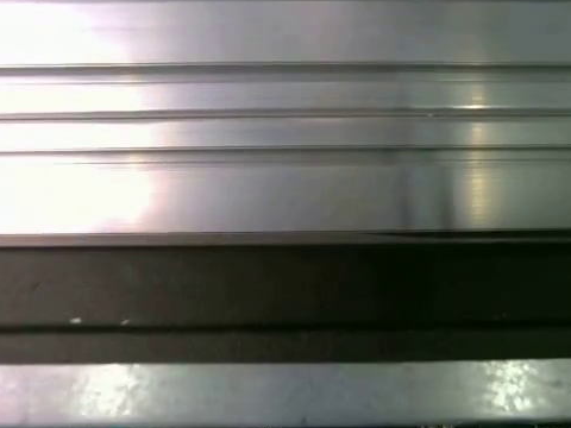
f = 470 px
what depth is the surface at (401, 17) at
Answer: 0.222 metres, roughly.
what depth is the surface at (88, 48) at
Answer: 0.230 metres, roughly.
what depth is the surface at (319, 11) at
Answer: 0.224 metres, roughly.
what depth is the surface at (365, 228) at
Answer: 0.231 metres, roughly.
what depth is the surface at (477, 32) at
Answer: 0.221 metres, roughly.
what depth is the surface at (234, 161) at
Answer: 0.234 metres, roughly.
